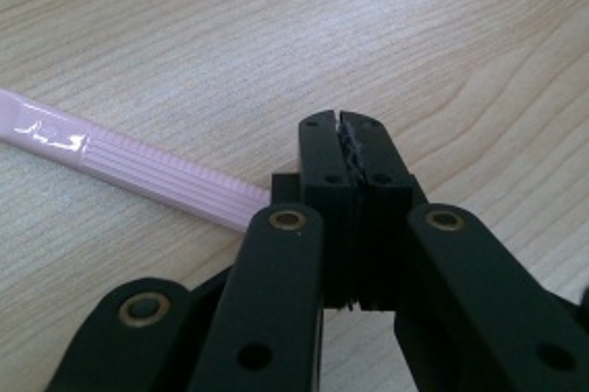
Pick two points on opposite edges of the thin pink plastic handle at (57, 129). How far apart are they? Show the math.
Physical size ≈ 1.1 cm
Edge pixels: (48, 156), (63, 115)
Size in the image = √((63 - 48)² + (156 - 115)²) = 44 px
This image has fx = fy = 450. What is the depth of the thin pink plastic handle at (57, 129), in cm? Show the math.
Depth = focal length · physical size / size in the image = 450 · 1.1 / 44 = 11.3 cm
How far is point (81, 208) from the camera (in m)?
0.113
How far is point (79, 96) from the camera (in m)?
0.117
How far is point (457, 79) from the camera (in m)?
0.135
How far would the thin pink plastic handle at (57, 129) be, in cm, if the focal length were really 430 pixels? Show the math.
Depth = focal length · physical size / size in the image = 430 · 1.1 / 44 = 10.8 cm
